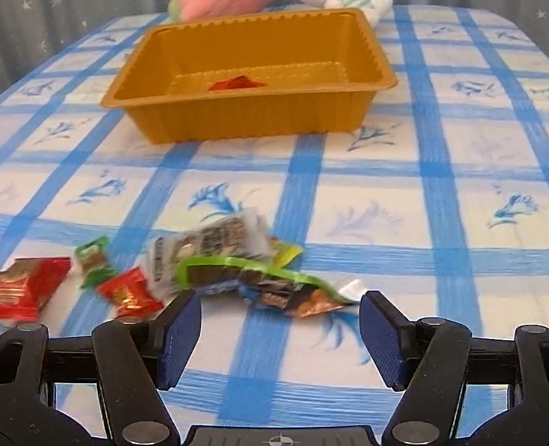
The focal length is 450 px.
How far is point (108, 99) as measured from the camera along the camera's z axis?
1.318ft

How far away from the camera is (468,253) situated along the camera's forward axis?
302 mm

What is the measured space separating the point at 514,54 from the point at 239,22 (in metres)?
0.39

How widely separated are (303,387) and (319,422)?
0.02 meters

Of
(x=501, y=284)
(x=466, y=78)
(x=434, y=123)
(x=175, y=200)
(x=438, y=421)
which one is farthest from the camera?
(x=466, y=78)

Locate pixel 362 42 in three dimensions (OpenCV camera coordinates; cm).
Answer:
(9.7, -19.6, 46.9)

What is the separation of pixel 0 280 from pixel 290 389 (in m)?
0.20

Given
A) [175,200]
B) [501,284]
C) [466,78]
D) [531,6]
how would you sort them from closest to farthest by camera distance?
1. [501,284]
2. [175,200]
3. [466,78]
4. [531,6]

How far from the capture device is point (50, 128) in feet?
1.65

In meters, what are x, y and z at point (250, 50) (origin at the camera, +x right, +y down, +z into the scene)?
(-0.030, -0.214, 0.546)

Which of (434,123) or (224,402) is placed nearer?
(224,402)

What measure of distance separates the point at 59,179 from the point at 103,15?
2.311 ft

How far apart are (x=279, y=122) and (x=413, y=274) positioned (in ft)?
0.67

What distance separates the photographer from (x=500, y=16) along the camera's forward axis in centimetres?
80.3

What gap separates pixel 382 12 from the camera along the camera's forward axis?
2.051ft

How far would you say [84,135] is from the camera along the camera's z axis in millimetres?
483

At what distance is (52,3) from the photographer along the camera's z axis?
3.039 ft

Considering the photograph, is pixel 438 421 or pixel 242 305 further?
pixel 242 305

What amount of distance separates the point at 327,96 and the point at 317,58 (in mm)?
179

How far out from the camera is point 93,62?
0.66 m

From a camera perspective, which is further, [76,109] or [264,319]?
[76,109]

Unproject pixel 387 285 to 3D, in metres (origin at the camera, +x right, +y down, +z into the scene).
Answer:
(0.073, 0.041, 0.291)

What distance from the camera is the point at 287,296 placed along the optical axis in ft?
0.87
